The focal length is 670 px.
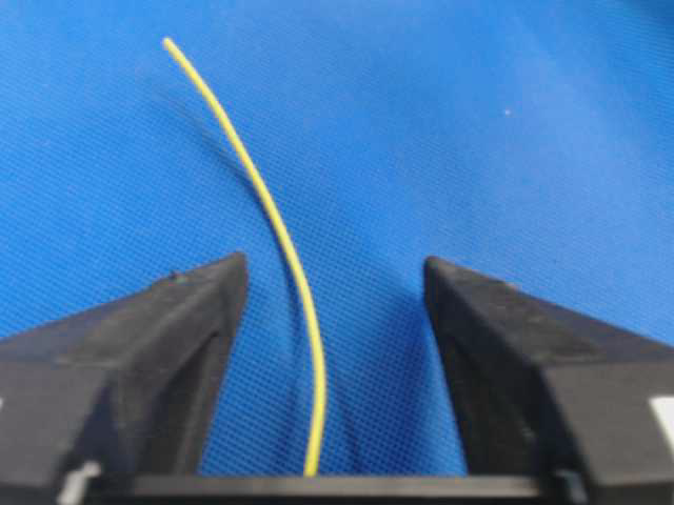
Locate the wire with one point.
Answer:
(280, 237)

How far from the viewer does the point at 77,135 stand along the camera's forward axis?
157 millimetres

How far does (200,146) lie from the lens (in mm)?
162

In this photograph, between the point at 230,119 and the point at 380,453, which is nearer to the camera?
the point at 380,453

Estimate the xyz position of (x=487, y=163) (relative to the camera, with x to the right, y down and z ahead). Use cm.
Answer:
(4.2, -2.2, 17.4)

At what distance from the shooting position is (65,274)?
5.64 inches

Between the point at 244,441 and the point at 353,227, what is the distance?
55mm

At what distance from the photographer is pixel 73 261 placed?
0.145 meters

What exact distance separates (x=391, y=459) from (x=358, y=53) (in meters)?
0.105

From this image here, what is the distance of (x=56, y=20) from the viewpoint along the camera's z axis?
16.8 cm

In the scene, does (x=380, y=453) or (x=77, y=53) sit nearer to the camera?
(x=380, y=453)

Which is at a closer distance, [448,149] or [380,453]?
[380,453]

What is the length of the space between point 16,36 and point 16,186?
0.041 metres

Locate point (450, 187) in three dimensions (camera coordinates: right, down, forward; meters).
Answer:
(0.031, -0.015, 0.169)

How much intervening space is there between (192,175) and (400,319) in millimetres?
59

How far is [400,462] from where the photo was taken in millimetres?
142

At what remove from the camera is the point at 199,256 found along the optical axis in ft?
0.491

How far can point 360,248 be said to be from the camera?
15.8 cm
